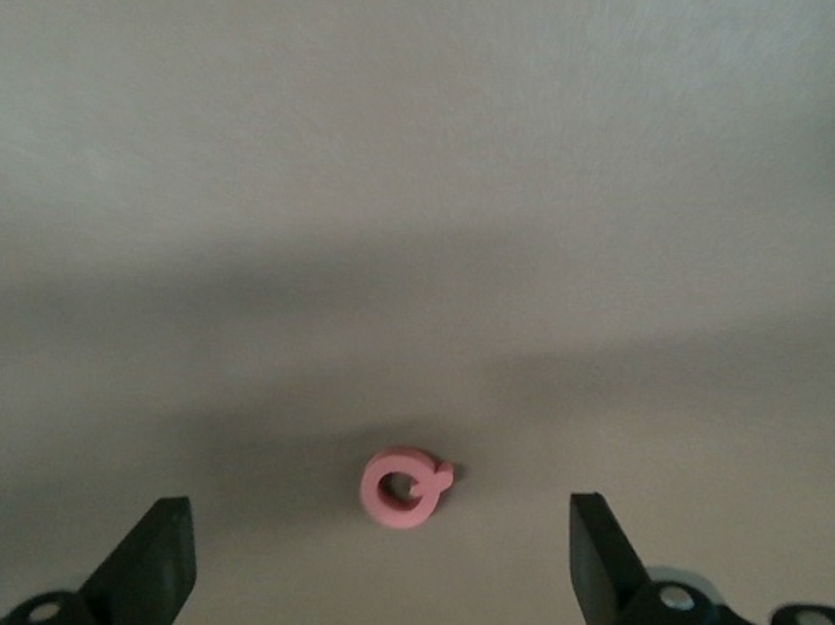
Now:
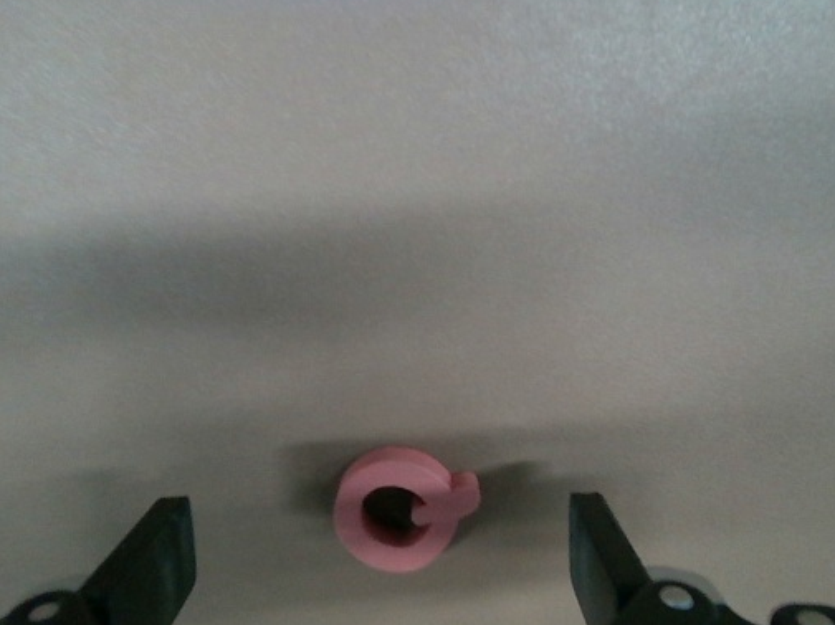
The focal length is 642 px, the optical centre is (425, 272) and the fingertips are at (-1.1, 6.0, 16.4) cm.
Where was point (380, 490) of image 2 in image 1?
[389, 474]
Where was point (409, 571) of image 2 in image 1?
[409, 527]
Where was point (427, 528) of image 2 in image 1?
[421, 498]
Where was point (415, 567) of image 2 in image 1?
[414, 524]
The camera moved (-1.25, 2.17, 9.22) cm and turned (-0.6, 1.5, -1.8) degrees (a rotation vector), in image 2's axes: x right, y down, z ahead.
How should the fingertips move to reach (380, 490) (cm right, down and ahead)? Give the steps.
In image 1: (389, 474)
Lens distortion: small
Without the rotation = (389, 474) rotated by (0.6, -1.5, 1.8) degrees = (366, 466)
Parallax in y = 466 - 490 = -24 px
Pixels from centre = 466 - 272 = 194 px
Depth = (focal length * move down - pixels from centre * move ahead) / parallax = (642 * 2.17 - 194 * 9.22) / (-24) = (1393.14 - 1788.68) / (-24) = -395.54 / (-24) = 16.5 cm
Right of the camera = (x - centre x) * depth / focal length = (380 - 425) * 16.5 / 642 = -1.2 cm
Down from the camera = (y - centre y) * depth / focal length = (490 - 272) * 16.5 / 642 = 5.6 cm
Offset = (right, down, depth) - fingertips = (-1.2, 5.6, 16.5) - (-1.1, 6.0, 16.4) = (-0.1, -0.4, 0.1) cm
Between the fingers? yes
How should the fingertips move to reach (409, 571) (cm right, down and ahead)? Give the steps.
In image 1: (409, 527)
Lens distortion: small
Without the rotation = (409, 527) rotated by (0.6, -1.5, 1.8) degrees = (384, 519)
Parallax in y = 519 - 571 = -52 px
Pixels from centre = 519 - 272 = 247 px
Depth = (focal length * move down - pixels from centre * move ahead) / parallax = (642 * 2.17 - 247 * 9.22) / (-52) = (1393.14 - 2277.34) / (-52) = -884.2 / (-52) = 17.0 cm
Right of the camera = (x - centre x) * depth / focal length = (409 - 425) * 17.0 / 642 = -0.4 cm
Down from the camera = (y - centre y) * depth / focal length = (571 - 272) * 17.0 / 642 = 7.9 cm
Offset = (right, down, depth) - fingertips = (-0.4, 7.9, 17.0) - (-1.1, 6.0, 16.4) = (0.7, 1.9, 0.6) cm
Between the fingers? no
